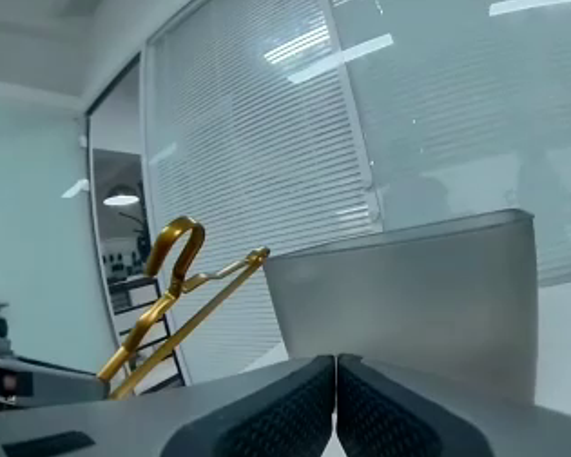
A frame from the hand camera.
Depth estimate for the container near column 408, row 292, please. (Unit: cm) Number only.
23.9
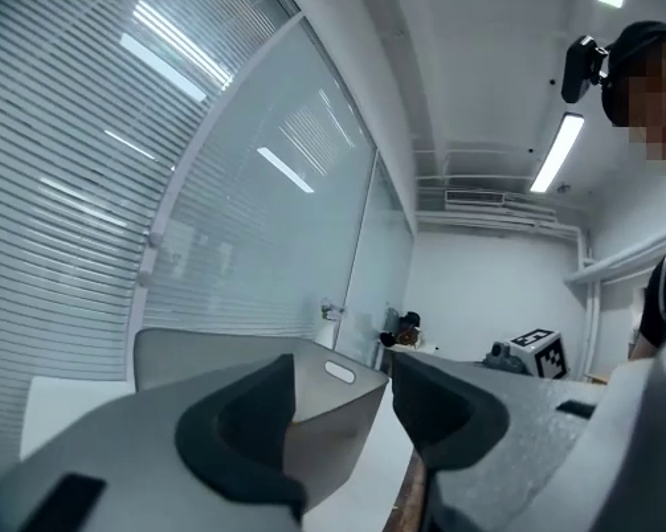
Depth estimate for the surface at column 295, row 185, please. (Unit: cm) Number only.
80.7
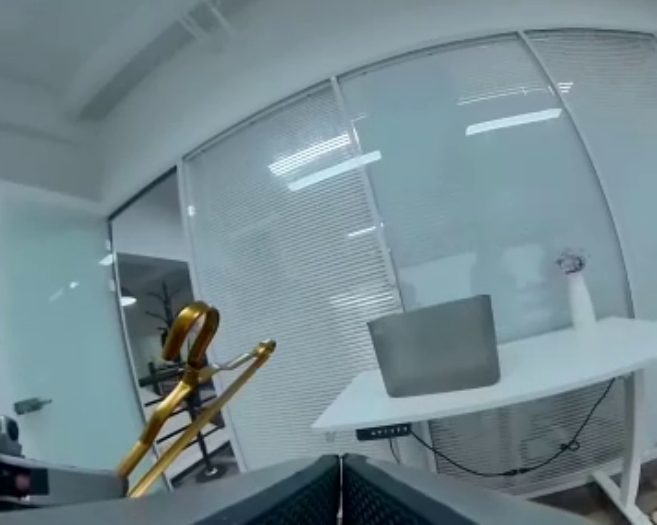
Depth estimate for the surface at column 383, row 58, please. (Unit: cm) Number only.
139.1
